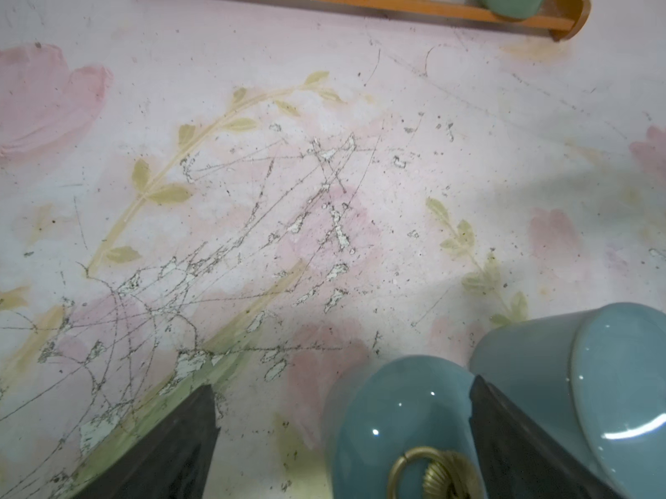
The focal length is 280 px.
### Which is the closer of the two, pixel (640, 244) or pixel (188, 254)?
pixel (188, 254)

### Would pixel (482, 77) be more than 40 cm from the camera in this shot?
nope

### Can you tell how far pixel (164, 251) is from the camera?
approximately 19.8 cm

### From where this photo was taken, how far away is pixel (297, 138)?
approximately 24.0 cm

